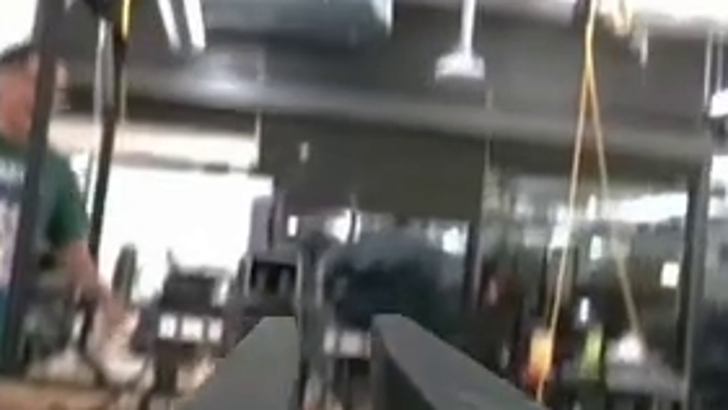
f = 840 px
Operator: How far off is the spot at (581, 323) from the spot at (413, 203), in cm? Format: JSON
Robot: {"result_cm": 102}
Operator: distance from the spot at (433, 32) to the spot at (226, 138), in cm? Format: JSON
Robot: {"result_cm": 119}
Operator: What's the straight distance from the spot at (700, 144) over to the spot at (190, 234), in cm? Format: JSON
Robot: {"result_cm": 264}
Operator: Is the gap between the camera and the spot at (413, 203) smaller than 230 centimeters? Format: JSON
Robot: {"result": false}
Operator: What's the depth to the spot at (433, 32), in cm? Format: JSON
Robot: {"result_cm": 433}
